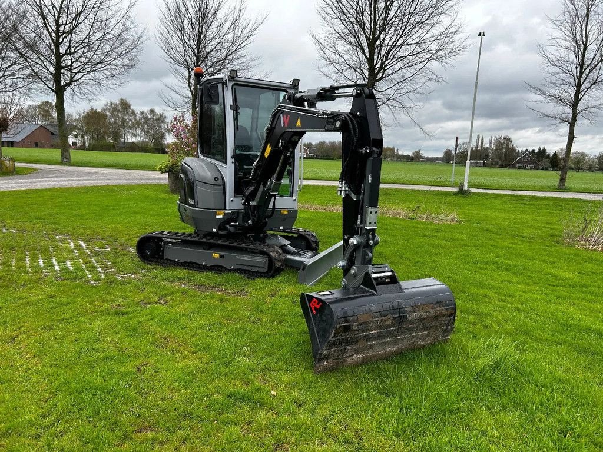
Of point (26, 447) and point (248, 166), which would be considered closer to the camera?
point (26, 447)

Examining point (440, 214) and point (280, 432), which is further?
point (440, 214)

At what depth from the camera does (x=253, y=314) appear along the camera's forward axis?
486 centimetres

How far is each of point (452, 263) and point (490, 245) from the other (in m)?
2.27

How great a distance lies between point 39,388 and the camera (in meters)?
3.25

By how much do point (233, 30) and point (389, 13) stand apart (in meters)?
9.11

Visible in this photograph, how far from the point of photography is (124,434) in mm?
2797

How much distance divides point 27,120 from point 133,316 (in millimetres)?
81769

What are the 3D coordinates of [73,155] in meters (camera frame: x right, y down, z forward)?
(-26.81, -8.36, 46.50)

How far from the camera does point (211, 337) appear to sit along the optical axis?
4223 millimetres

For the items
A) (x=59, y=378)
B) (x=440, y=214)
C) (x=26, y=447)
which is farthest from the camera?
(x=440, y=214)

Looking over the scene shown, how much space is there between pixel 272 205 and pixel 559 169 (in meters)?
30.7

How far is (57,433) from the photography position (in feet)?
9.12

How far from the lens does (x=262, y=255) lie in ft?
20.6

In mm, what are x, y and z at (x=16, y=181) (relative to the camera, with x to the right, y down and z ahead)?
(-14111, -2203, 19562)

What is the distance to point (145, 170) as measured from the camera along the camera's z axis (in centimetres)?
3047

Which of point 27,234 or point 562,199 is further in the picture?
point 562,199

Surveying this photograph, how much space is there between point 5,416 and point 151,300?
7.92ft

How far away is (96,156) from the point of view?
4797cm

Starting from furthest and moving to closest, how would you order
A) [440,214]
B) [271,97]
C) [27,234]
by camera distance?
1. [440,214]
2. [27,234]
3. [271,97]

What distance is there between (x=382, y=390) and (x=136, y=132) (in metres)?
75.8

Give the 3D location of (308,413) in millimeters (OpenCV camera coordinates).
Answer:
(52, 1450, 3051)

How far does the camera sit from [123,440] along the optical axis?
274cm
